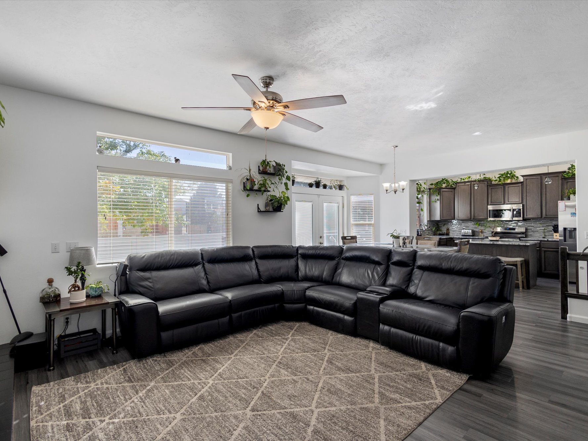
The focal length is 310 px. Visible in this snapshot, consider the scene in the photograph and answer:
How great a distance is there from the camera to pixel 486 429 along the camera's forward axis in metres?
1.98

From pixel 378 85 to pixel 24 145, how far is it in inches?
150

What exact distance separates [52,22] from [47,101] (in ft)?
5.19

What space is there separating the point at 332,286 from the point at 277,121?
2.38 meters

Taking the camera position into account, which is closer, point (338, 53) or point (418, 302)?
point (338, 53)

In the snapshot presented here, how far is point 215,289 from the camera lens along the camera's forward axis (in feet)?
13.6

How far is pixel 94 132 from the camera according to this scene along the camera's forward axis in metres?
3.70

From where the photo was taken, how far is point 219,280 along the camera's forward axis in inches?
166

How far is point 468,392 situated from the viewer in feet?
7.93

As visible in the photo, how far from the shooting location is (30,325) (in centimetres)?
328

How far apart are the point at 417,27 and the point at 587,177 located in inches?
177

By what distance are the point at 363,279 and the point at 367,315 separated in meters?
0.79

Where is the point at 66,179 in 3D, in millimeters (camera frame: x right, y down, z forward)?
(-2594, -468, 3517)

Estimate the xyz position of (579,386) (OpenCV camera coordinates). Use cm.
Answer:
(229, 133, 248)

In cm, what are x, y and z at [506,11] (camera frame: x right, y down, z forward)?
(145, -143, 210)

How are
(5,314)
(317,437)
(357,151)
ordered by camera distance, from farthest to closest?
(357,151) → (5,314) → (317,437)

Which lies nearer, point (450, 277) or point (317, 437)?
point (317, 437)

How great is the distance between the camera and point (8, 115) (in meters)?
3.19

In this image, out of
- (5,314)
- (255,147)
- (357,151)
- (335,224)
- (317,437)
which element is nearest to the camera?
(317,437)

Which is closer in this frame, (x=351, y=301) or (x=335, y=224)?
(x=351, y=301)

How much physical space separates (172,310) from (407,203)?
19.3 feet

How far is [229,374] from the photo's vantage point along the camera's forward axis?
277 centimetres

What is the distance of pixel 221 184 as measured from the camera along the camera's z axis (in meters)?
4.98
